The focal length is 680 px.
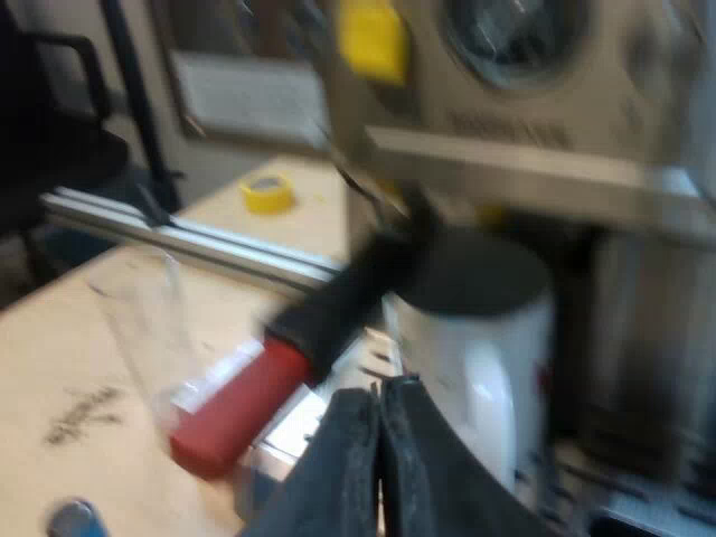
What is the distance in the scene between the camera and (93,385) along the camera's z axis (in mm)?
550

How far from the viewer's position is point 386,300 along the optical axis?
0.968 feet

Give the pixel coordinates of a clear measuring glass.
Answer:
(140,319)

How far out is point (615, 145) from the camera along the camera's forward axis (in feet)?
0.65

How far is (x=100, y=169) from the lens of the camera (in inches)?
53.55

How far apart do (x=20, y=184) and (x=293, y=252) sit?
0.86 m

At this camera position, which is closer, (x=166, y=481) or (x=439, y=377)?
(x=439, y=377)

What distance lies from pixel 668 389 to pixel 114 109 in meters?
1.44

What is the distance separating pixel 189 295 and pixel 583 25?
52.4cm

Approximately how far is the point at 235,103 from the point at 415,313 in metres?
0.12

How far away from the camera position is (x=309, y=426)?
410 mm

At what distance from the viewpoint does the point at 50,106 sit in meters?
1.63

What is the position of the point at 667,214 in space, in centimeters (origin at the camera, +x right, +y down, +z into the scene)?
(8.7, -1.9, 20.0)

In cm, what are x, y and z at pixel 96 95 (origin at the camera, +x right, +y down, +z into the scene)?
(-58.4, -39.9, 148.4)

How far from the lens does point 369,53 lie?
0.22m

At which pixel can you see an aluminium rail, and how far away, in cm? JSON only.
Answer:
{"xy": [190, 241], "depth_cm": 68.8}

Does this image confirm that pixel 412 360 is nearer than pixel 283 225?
Yes

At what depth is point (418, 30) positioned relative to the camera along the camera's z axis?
213mm
